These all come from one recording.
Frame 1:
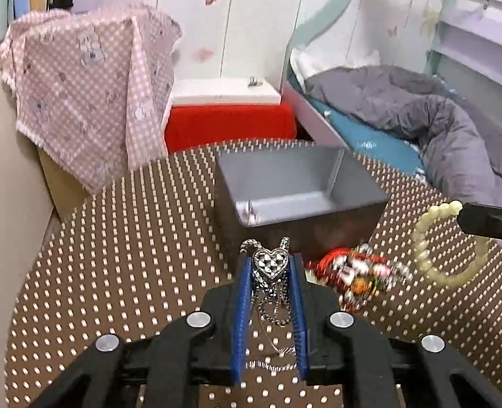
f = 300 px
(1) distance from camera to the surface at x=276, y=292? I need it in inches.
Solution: roughly 4.5 inches
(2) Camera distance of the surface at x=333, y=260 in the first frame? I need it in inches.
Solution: roughly 10.5 inches
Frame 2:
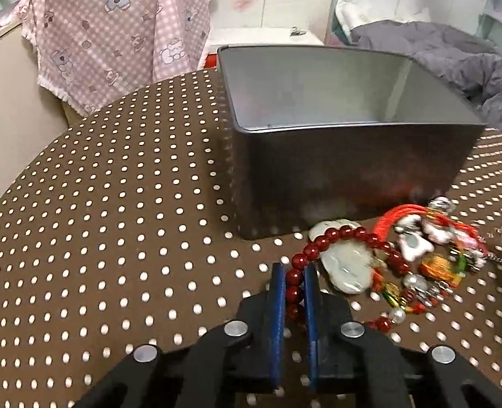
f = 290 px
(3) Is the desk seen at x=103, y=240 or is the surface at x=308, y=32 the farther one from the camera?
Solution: the surface at x=308, y=32
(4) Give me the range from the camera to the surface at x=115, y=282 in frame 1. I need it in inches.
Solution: roughly 9.1 inches
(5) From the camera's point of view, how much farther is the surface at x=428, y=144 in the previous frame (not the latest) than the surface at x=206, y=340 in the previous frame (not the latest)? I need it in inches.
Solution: roughly 38.0 inches
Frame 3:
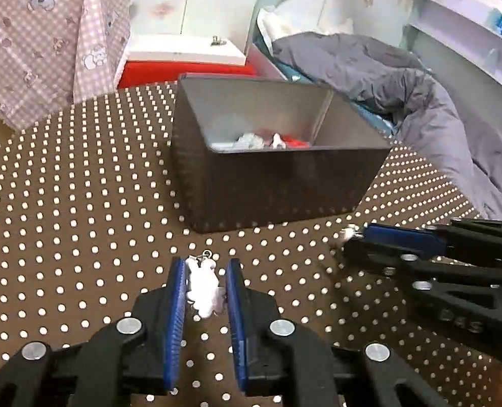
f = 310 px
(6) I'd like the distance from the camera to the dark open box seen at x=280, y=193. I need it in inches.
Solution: roughly 7.7 inches
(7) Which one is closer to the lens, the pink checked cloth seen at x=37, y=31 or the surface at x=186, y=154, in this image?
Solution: the surface at x=186, y=154
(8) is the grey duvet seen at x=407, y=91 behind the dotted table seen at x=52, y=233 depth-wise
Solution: yes
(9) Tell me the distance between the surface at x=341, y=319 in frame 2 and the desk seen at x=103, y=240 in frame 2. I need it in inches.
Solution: roughly 5.1 inches
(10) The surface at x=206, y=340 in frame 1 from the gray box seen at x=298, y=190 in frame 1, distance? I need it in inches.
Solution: roughly 10.7 inches
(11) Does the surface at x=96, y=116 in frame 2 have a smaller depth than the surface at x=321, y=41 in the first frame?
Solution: yes
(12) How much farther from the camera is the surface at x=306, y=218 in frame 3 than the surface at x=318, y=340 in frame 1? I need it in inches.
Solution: 6.3 inches
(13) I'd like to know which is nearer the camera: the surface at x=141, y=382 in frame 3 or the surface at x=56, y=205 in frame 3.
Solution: the surface at x=141, y=382 in frame 3
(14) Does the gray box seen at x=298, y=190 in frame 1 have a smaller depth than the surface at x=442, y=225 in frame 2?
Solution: no
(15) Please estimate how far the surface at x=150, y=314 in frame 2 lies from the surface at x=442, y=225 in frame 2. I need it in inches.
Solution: roughly 6.5 inches
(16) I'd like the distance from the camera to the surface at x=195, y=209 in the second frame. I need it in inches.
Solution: roughly 6.5 inches
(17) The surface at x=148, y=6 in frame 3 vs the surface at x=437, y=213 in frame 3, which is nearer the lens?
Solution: the surface at x=437, y=213 in frame 3
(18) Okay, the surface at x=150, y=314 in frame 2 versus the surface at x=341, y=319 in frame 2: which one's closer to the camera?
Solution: the surface at x=341, y=319 in frame 2
